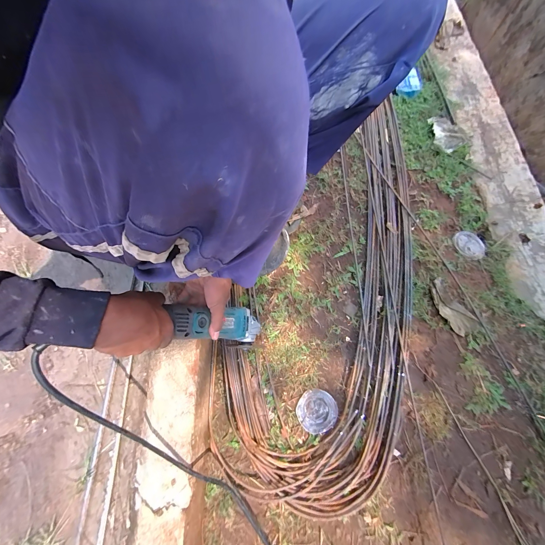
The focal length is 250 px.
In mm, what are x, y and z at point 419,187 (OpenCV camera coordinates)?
(457, -266, 772)

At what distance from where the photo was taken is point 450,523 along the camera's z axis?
508mm

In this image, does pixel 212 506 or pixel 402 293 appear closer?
pixel 212 506

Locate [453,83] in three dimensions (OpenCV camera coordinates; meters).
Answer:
(0.682, -0.711, 0.934)

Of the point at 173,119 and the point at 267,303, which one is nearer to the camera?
the point at 173,119

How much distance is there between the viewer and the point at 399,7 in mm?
294

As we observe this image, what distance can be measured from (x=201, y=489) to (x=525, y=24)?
244.2cm

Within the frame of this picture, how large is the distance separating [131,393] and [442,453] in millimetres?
700

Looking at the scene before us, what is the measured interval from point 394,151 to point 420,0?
1.792ft

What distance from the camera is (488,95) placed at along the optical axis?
902 mm

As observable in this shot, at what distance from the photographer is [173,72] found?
86mm

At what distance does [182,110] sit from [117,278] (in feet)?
2.184

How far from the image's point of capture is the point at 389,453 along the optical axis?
1.746 feet

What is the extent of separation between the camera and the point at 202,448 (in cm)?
49.7

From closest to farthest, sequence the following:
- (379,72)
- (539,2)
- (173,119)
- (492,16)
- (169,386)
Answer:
(173,119)
(379,72)
(169,386)
(539,2)
(492,16)

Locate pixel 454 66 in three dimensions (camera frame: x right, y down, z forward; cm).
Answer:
(70.8, -80.1, 96.1)

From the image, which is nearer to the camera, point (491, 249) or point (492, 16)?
point (491, 249)

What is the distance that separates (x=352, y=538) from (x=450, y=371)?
0.416 m

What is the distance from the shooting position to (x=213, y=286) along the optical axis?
413 mm

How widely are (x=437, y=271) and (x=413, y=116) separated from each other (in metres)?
0.556

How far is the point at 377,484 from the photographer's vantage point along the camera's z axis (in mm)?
511

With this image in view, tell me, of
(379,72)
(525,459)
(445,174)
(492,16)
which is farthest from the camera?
(492,16)

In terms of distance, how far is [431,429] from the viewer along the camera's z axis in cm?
55.8
